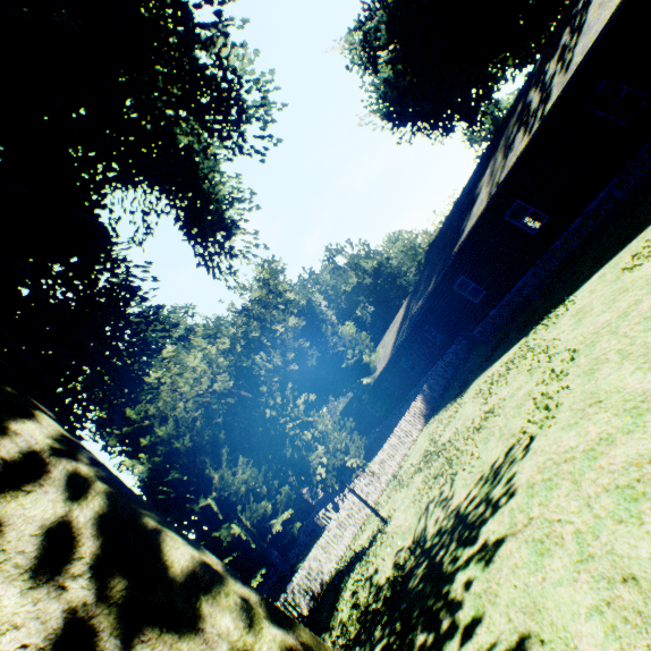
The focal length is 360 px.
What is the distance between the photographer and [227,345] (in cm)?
3325

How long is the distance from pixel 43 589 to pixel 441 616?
6524 mm

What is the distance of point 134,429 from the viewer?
30.4m

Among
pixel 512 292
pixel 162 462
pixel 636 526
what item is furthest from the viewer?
pixel 162 462

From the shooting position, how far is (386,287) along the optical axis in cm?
4834

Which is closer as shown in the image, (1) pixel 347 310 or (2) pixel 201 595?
(2) pixel 201 595

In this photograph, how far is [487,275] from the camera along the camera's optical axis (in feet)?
64.0

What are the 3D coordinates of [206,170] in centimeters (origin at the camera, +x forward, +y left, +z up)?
(1802, 600, 783)

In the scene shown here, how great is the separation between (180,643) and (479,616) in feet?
16.4

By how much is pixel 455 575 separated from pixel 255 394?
110 ft

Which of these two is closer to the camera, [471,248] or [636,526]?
[636,526]

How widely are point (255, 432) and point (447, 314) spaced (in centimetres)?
1379

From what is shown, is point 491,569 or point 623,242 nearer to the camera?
point 491,569

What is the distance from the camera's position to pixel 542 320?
14040mm

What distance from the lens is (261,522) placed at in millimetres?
28830

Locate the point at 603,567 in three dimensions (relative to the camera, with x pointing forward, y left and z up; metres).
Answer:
(4.14, -3.08, -2.67)

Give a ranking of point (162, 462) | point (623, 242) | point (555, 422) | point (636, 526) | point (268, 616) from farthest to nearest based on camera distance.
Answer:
point (162, 462)
point (623, 242)
point (555, 422)
point (636, 526)
point (268, 616)

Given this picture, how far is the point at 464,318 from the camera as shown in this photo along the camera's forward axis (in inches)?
865

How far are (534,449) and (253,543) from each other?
80.8ft

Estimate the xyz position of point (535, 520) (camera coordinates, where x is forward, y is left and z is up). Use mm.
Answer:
(5845, -3301, -3051)

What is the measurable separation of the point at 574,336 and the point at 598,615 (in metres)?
7.62

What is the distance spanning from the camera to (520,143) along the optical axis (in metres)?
14.7

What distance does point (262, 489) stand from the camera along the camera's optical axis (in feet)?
96.7
